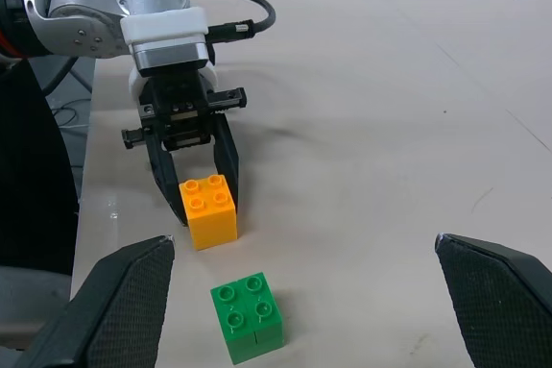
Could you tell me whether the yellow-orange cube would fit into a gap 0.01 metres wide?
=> nope
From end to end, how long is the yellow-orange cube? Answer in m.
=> about 0.044 metres
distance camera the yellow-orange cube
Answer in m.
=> about 0.237 metres
